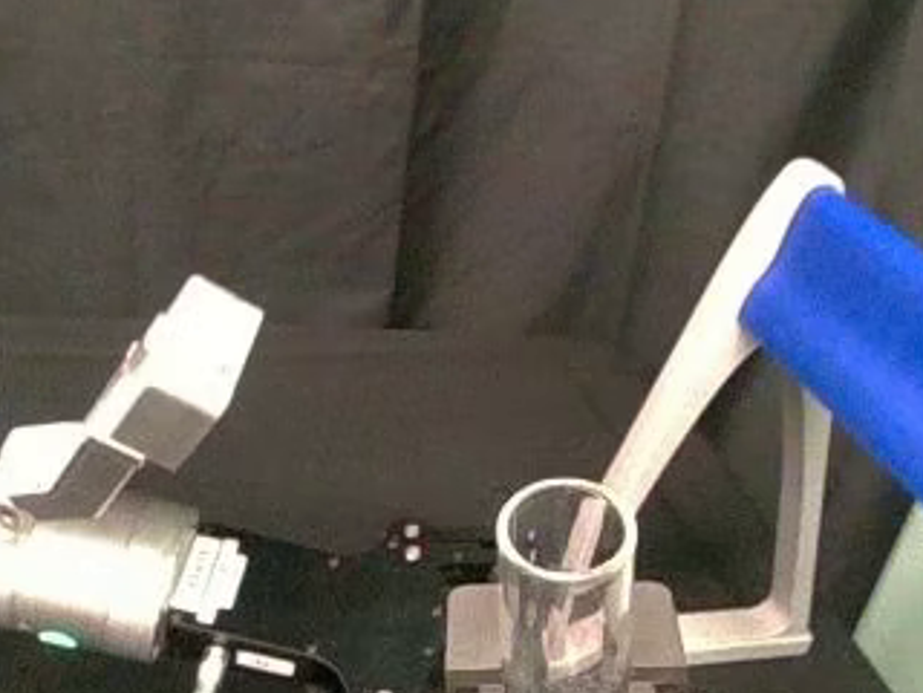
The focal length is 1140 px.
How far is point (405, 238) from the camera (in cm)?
86.0
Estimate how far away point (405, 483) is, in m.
0.706
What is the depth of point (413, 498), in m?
0.696
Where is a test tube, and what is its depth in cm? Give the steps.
Position in the image: (563, 529)
Endpoints: (506, 665), (627, 665)
Apparent size = 627 − 506 = 121 px
True size ≈ 1.7 cm
Distance = focal length × true size / apparent size = 1140 × 1.7 / 121 = 16.0 cm
